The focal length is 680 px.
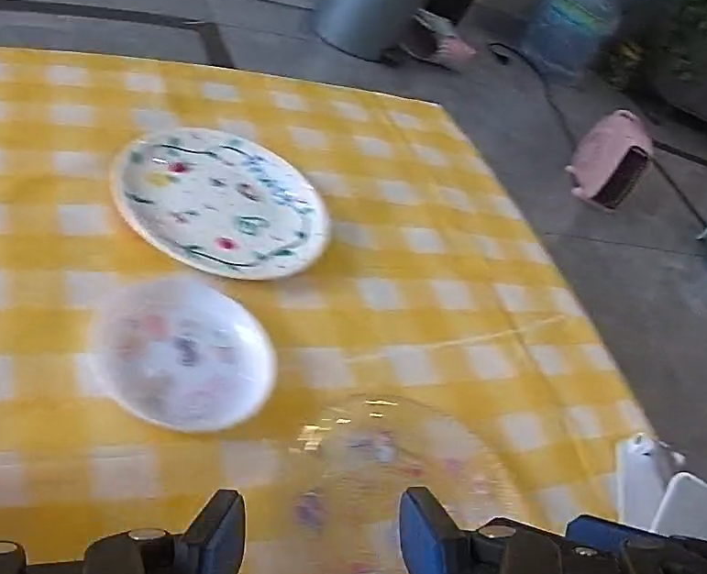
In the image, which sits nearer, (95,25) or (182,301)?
(182,301)

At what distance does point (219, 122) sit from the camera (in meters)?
0.53

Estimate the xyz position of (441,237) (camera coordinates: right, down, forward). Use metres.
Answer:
(0.071, -0.040, 0.547)

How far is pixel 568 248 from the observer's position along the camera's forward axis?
1526mm

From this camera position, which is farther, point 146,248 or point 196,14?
point 196,14

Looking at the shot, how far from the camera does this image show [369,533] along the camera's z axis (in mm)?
333

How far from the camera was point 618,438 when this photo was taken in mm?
478

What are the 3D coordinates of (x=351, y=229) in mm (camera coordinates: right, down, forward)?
(-1, -42, 504)

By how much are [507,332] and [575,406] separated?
0.07 m

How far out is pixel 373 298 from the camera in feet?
1.52

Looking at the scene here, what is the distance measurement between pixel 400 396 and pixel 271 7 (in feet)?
5.20

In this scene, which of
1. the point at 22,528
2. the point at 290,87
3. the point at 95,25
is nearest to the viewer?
the point at 22,528

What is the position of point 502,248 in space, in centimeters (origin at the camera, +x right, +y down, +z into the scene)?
(12.8, -3.4, 58.0)

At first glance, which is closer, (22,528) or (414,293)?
(22,528)

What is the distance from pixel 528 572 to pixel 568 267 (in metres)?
1.45

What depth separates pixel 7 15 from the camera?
1243 millimetres

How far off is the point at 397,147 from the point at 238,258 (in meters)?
0.25

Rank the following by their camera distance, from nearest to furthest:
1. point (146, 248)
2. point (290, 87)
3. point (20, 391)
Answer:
point (20, 391) → point (146, 248) → point (290, 87)

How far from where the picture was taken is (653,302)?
155.5 cm

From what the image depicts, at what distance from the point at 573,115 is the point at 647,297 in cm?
88.1

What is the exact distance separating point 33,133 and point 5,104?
40 mm

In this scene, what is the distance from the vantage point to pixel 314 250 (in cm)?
44.8

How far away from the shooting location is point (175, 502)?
0.991 feet
